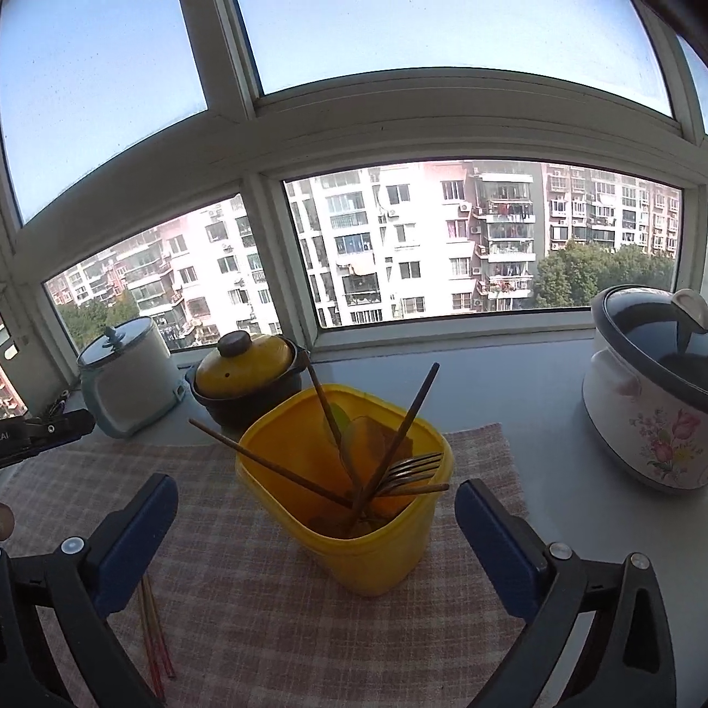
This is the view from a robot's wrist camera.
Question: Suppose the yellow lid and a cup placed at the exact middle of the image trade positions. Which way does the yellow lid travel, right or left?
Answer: right

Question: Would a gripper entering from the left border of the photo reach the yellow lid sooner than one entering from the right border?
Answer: yes

